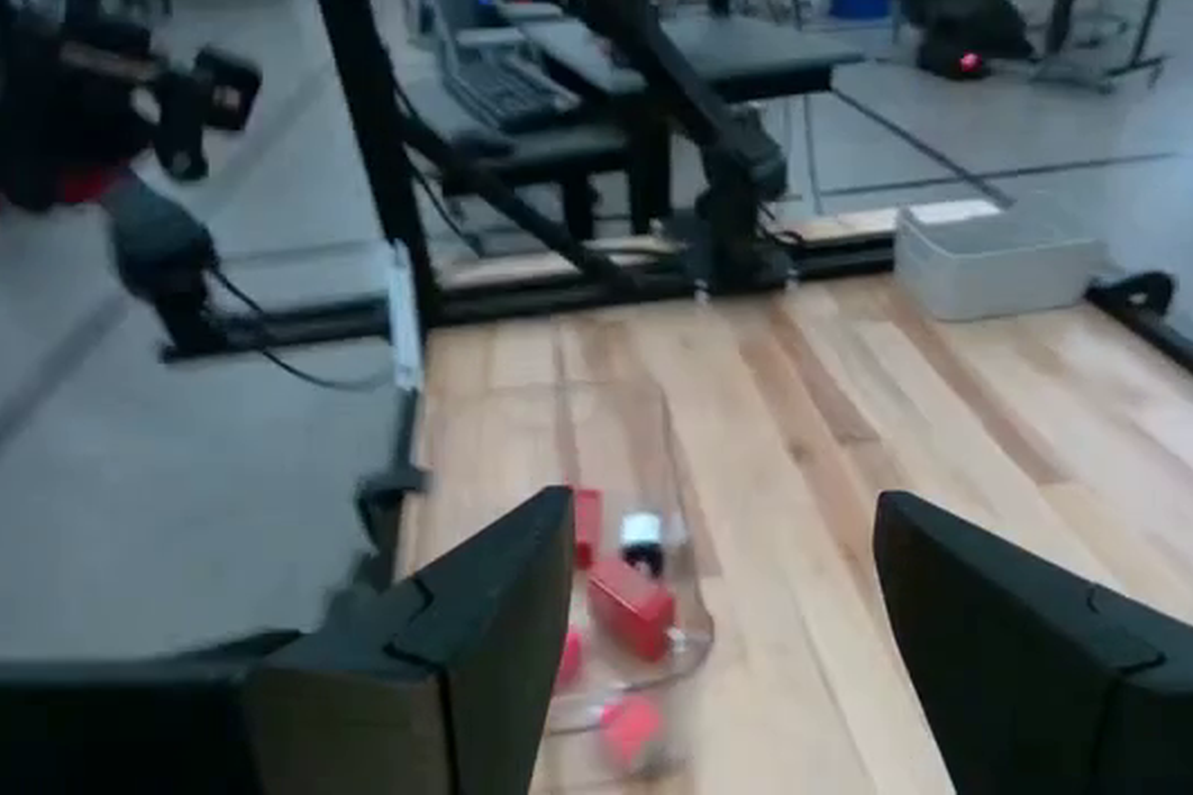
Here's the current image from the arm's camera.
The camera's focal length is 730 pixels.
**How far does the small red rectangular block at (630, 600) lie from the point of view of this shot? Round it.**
45 centimeters

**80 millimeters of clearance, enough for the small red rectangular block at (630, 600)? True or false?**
true

